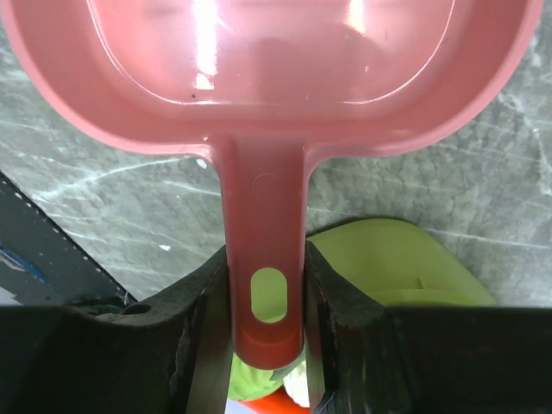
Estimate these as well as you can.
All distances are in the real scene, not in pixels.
* **distance the point at <42, 60> to the point at <136, 210>:** 16.5 centimetres
* **closer: the point at <272, 15> or the point at <31, 222>:** the point at <272, 15>
* **farther object (the point at <316, 195> | the point at <165, 27>):** the point at <316, 195>
* **the point at <389, 149> or the point at <136, 210> in front:** the point at <389, 149>
* **lens-to-point at <42, 60> distance:** 9.3 centimetres
* **Euclidean the point at <31, 222>–the point at <389, 149>:** 27.8 centimetres
